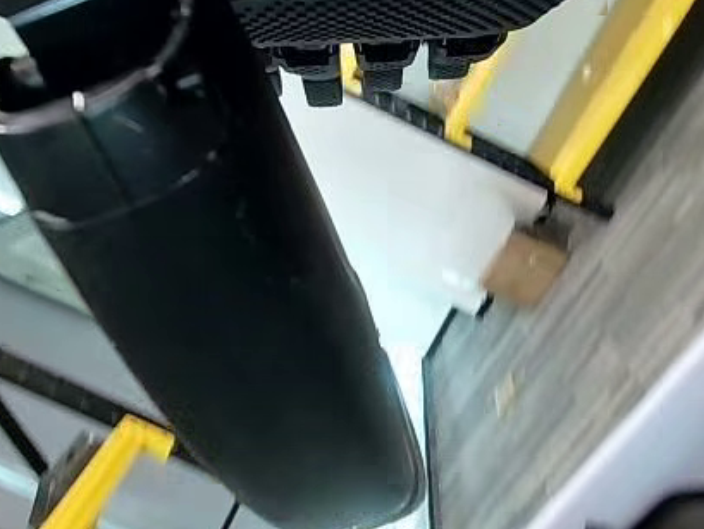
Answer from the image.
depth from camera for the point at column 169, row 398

6.8 cm.

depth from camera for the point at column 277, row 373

6.7 cm.

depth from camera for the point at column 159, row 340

6.2 cm.

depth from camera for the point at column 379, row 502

8.5 cm.

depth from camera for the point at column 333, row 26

7.6 cm.

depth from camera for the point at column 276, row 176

5.9 cm.

